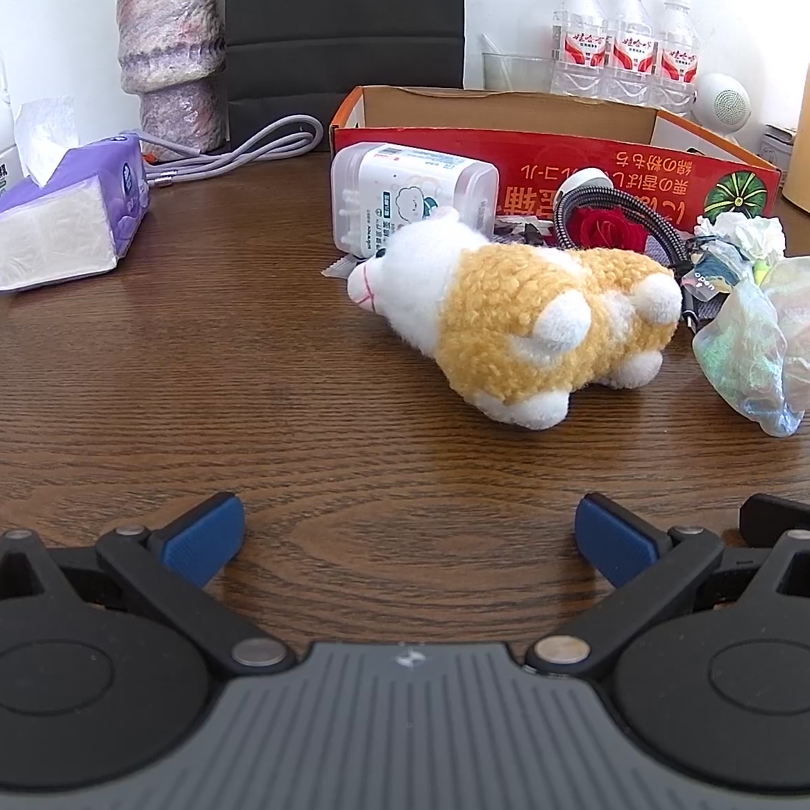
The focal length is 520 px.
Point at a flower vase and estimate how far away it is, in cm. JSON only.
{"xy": [171, 54], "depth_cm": 43.7}
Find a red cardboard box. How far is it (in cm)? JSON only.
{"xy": [554, 135], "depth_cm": 27.9}
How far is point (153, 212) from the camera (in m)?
0.377
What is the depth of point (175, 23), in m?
0.418
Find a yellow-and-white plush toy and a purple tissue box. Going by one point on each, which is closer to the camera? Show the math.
Yellow-and-white plush toy: at (527, 331), depth ~ 15.4 cm
Purple tissue box: at (68, 219), depth ~ 25.8 cm
Depths: 15.4 < 25.8
Closer to the camera: yellow-and-white plush toy
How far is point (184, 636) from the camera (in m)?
0.061
